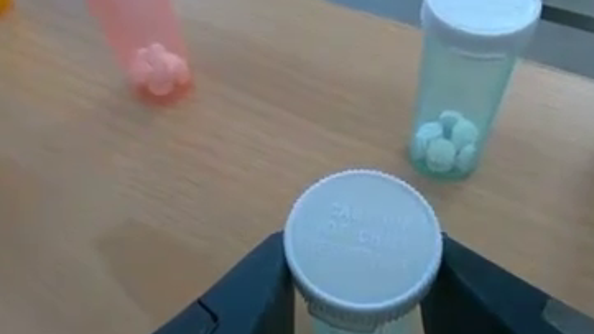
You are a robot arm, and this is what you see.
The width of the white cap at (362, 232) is 3 cm.
